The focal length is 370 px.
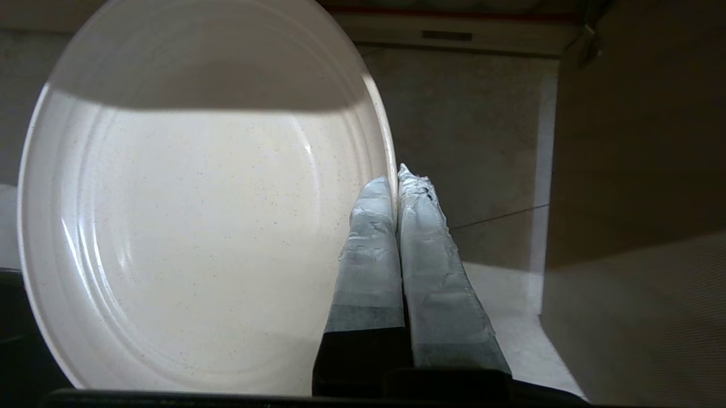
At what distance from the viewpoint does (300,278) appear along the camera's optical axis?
172 mm

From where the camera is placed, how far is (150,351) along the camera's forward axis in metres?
0.177

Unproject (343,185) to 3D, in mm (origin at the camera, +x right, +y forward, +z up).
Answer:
(-9, 162, 9)

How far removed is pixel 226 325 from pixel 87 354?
0.063 meters

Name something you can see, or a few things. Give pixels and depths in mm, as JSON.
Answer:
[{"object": "dish", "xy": [192, 215], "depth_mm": 188}]

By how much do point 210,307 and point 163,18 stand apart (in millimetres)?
141

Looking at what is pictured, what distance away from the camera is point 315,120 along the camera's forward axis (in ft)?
0.544

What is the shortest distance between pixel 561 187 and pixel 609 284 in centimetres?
18.0

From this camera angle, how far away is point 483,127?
60.9 centimetres

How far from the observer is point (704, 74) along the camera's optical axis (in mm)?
236

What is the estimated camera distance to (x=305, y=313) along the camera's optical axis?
16.7 centimetres

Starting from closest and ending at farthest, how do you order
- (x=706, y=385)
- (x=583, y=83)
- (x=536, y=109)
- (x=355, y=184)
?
(x=355, y=184) < (x=706, y=385) < (x=583, y=83) < (x=536, y=109)

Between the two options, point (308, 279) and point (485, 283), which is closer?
point (308, 279)

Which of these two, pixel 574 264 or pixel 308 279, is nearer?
pixel 308 279

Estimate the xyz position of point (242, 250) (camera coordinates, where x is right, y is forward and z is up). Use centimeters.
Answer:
(-6.1, 18.3, -2.2)

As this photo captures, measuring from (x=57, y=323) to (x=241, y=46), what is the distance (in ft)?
0.515

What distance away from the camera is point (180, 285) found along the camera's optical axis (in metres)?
0.187

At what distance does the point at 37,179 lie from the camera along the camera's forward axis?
0.180m
